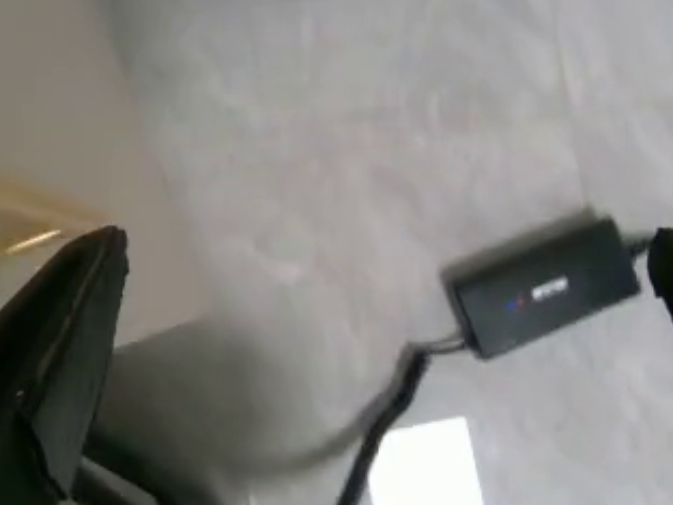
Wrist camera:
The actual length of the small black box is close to 20.4 centimeters.
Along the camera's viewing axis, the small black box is 77.4 centimeters out.
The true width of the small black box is 10.0 centimeters.
